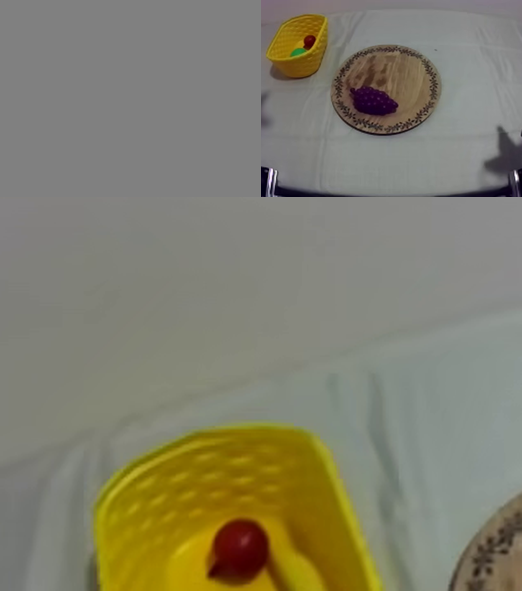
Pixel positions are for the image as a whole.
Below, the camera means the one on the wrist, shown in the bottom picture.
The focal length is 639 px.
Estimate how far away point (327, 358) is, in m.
0.699
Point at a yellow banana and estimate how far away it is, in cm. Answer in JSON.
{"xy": [299, 580], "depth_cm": 53.1}
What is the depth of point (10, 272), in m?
0.515
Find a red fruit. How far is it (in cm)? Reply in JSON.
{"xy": [240, 545], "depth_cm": 52.8}
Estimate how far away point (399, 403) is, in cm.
66.5
